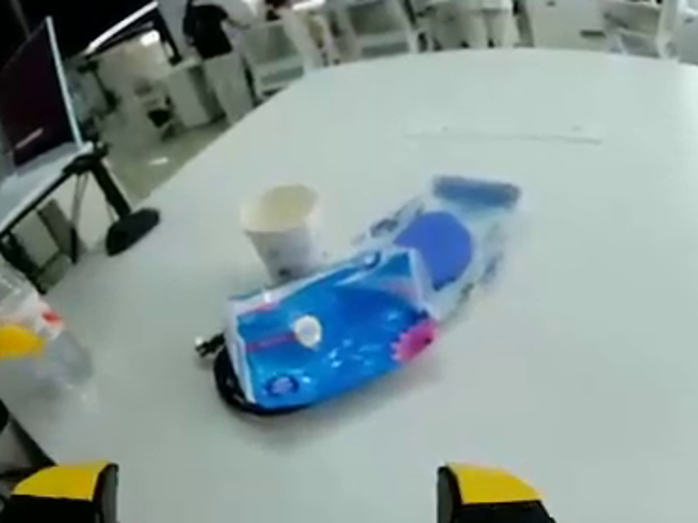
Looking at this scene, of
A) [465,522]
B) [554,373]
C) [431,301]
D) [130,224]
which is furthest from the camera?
[130,224]

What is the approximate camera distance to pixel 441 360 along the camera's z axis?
0.264 m

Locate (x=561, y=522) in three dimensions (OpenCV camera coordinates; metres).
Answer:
(0.123, 0.133, 0.158)

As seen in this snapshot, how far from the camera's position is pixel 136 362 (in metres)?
0.326

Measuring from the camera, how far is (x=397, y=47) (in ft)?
8.230

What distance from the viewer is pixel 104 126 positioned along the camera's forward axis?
3822mm

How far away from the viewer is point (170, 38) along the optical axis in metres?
3.770

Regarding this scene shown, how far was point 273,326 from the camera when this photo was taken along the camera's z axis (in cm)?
25.2

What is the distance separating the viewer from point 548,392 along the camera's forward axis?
223mm

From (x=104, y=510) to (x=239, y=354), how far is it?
171 mm

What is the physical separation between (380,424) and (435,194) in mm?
246

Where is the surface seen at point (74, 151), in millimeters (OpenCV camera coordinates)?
(-421, -183, 502)

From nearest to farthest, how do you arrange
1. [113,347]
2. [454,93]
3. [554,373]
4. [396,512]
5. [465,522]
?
[465,522]
[396,512]
[554,373]
[113,347]
[454,93]

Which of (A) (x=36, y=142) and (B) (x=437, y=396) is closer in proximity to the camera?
(B) (x=437, y=396)

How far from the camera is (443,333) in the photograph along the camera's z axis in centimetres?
28.1

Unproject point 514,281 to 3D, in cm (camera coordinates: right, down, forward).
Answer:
(13.4, 1.4, 30.2)

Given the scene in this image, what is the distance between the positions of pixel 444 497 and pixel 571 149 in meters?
0.476

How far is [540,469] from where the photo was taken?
0.611ft

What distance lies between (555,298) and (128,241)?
535mm

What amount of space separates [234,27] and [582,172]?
120.60 inches

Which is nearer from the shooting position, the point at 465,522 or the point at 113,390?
the point at 465,522

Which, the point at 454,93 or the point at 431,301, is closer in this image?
the point at 431,301

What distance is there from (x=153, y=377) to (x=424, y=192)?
32.1 cm
